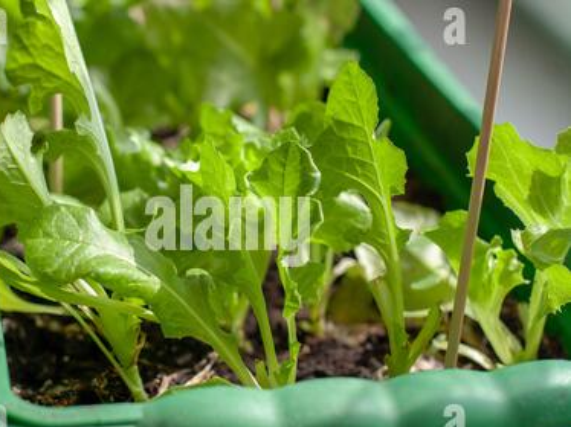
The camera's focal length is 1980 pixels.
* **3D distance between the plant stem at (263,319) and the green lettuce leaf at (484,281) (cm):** 7.4
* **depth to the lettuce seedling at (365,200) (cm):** 65.5
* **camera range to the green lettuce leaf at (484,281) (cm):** 63.0
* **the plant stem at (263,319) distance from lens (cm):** 61.0
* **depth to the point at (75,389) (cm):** 63.6
